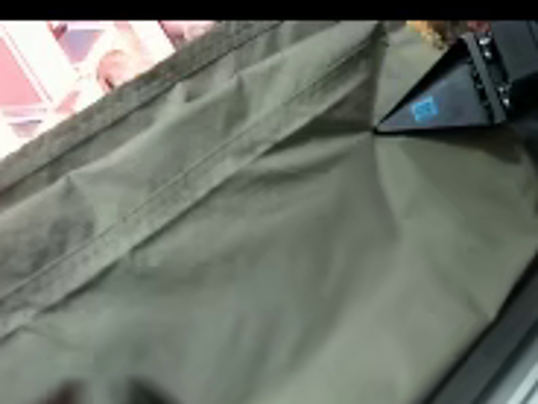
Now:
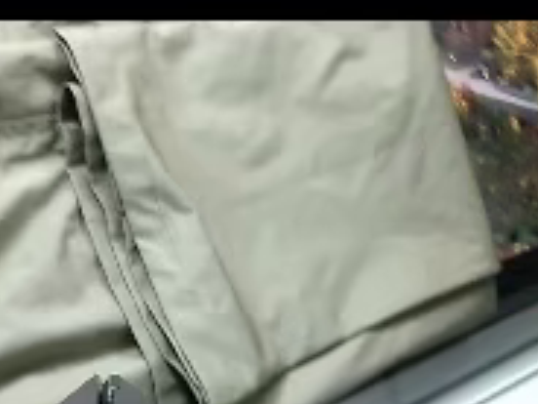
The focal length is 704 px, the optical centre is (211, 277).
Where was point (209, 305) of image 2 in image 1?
out of view
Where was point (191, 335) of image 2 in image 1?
out of view
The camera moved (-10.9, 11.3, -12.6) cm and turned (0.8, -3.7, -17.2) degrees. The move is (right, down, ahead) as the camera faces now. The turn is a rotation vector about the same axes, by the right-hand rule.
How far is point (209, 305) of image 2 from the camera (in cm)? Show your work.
In image 1: out of view, so can't triangulate
Estimated depth ~ 35.6 cm
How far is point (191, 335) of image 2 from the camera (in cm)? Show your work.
In image 1: out of view, so can't triangulate
Estimated depth ~ 34.5 cm
